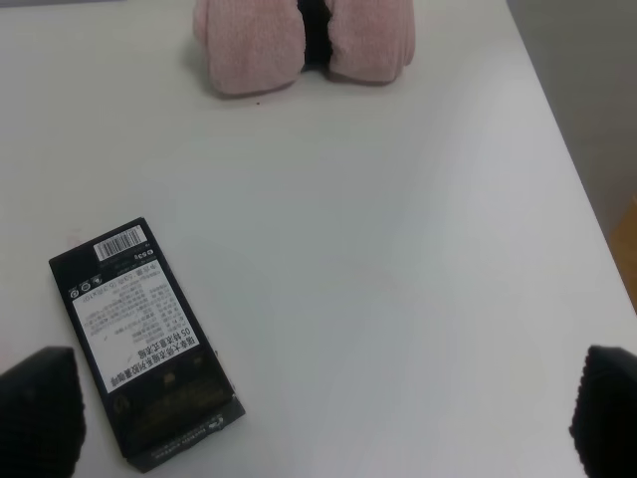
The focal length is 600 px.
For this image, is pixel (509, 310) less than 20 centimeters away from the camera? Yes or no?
no
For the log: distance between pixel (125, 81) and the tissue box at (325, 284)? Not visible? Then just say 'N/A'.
N/A
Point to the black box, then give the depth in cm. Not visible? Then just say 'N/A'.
(145, 339), 31.5 centimeters
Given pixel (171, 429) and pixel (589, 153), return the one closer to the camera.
pixel (171, 429)
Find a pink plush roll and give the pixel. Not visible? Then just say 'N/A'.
(300, 39)
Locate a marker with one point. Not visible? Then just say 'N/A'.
N/A
